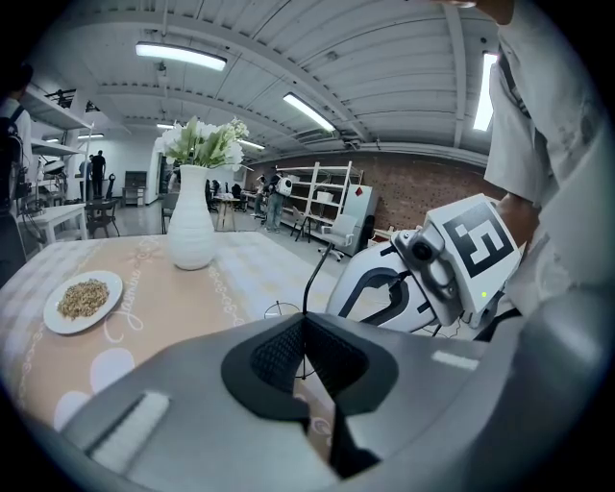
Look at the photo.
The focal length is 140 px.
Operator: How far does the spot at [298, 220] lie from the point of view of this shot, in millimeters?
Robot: 3697 mm
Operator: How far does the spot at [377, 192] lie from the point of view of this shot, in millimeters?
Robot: 3137 mm
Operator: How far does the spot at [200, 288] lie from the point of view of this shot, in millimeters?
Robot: 216 mm
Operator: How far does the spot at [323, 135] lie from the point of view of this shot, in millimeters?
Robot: 3272 mm
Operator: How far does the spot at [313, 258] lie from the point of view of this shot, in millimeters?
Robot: 2697 mm
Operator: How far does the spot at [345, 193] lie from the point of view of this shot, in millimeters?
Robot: 3142 mm
